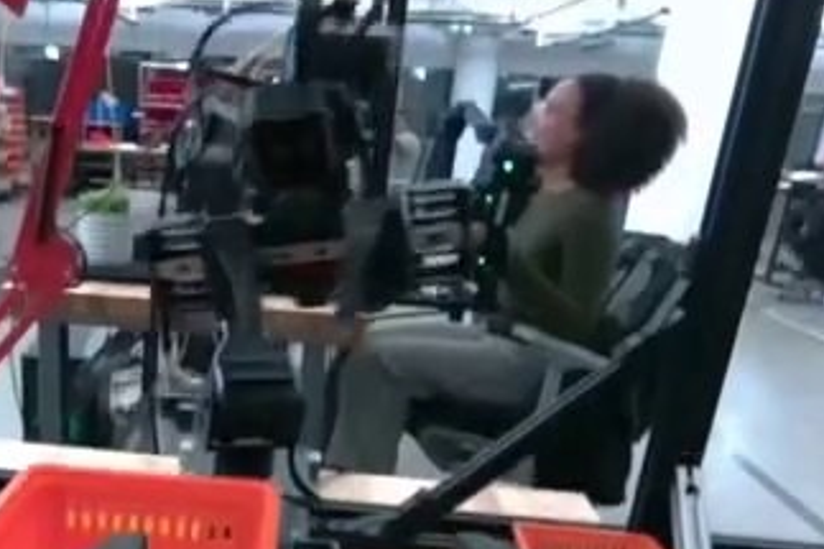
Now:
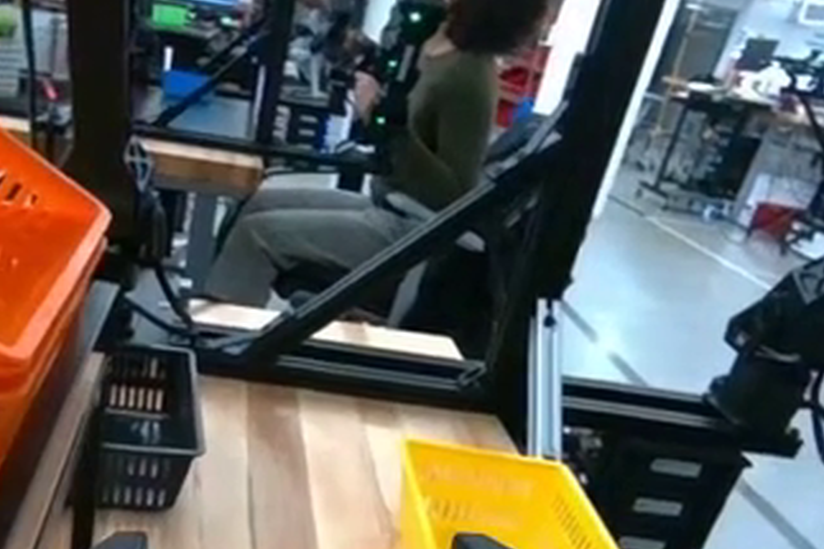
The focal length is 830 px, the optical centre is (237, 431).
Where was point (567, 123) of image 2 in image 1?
[691, 300]
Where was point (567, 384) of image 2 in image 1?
[717, 545]
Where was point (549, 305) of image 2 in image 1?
[689, 472]
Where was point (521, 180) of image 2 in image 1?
[647, 358]
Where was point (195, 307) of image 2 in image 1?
[324, 479]
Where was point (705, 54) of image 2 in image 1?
[802, 141]
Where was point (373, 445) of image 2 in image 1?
out of view
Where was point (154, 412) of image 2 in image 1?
out of view
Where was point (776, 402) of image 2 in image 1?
out of view
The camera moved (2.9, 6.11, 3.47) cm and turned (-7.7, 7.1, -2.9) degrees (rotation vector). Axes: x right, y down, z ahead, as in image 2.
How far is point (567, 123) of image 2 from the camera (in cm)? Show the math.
In image 1: (691, 300)
Lens distortion: small
Without the rotation = (691, 300) rotated by (7.7, -7.1, 2.9) degrees = (584, 214)
Disparity in y = 214 − 123 = 91 px
Pixels from centre = 214 − 431 = -217 px
Depth = (focal length × move down − pixels from centre × move ahead) / disparity = (830 × 6.11 − (-217) × 3.47) / 91 = (5071.3 − (-752.99)) / 91 = 5824.29 / 91 = 64.0 cm
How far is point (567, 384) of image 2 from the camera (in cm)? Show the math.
In image 1: (717, 545)
Lens distortion: small
Without the rotation = (717, 545) rotated by (7.7, -7.1, 2.9) degrees = (581, 449)
Disparity in y = 449 − 384 = 65 px
Pixels from centre = 449 − 431 = 18 px
Depth = (focal length × move down − pixels from centre × move ahead) / disparity = (830 × 6.11 − 18 × 3.47) / 65 = (5071.3 − 62.46) / 65 = 5008.84 / 65 = 77.1 cm
